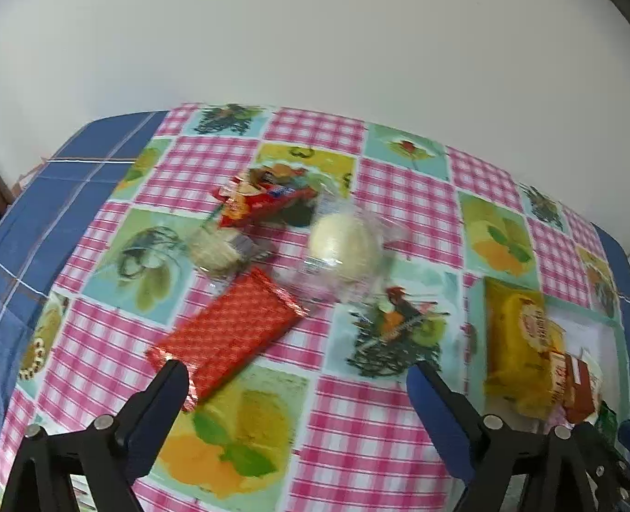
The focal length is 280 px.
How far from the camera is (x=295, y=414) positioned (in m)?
0.18

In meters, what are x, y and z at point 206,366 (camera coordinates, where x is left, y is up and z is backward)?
(0.077, -0.078, -0.180)

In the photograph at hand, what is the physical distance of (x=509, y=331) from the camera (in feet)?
0.57

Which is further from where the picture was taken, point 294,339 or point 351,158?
point 351,158

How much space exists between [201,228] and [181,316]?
0.259 ft

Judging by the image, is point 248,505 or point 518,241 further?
point 518,241

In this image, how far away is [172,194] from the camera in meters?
0.29

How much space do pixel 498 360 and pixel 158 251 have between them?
0.31m

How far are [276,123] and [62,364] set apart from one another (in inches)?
14.67

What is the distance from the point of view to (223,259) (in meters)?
0.22

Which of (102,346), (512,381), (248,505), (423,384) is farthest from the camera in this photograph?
(102,346)

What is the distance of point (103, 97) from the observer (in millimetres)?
388

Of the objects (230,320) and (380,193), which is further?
(380,193)

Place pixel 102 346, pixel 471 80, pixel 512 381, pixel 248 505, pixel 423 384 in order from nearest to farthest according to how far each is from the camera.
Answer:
pixel 423 384
pixel 248 505
pixel 512 381
pixel 102 346
pixel 471 80

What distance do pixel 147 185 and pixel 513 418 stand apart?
45.7 cm

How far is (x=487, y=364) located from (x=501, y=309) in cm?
4.7

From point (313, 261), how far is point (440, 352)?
0.13m

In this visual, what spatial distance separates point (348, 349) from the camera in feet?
0.69

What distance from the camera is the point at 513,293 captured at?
0.625ft

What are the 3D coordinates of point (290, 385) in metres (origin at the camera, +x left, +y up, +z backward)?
(0.017, -0.094, -0.190)

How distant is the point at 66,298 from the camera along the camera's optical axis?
20.4 centimetres

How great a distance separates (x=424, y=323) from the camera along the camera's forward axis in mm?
227

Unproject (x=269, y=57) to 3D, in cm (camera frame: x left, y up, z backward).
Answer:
(5.7, 28.0, -32.2)
